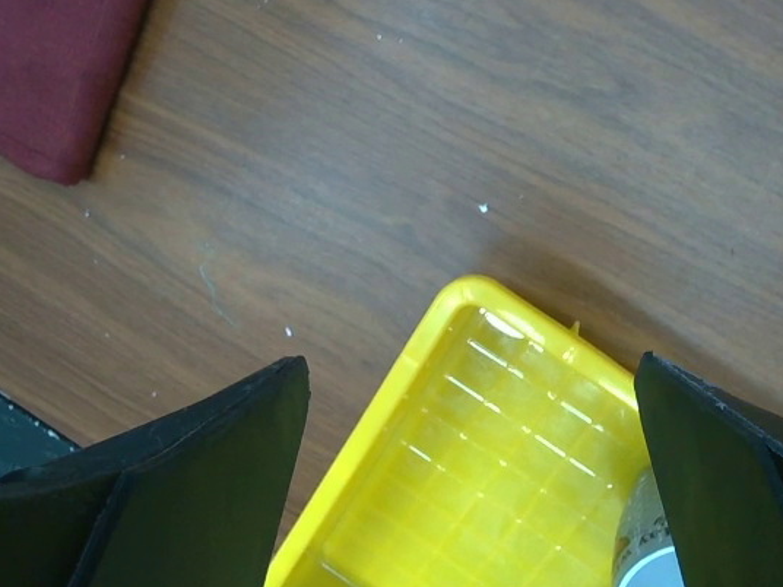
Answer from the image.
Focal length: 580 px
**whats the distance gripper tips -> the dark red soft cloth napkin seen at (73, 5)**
~318 mm

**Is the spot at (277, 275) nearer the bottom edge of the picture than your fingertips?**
no

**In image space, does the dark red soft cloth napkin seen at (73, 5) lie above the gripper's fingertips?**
yes

